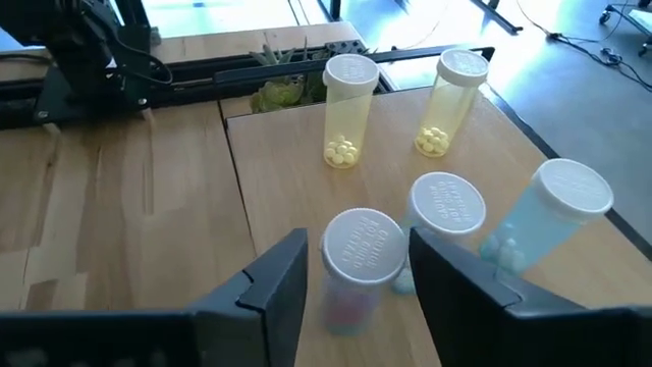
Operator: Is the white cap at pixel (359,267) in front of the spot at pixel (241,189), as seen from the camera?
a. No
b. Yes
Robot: b.
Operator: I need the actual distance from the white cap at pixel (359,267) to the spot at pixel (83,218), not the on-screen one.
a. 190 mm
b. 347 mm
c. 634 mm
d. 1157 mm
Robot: b.
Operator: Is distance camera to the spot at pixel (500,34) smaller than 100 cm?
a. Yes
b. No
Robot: b.
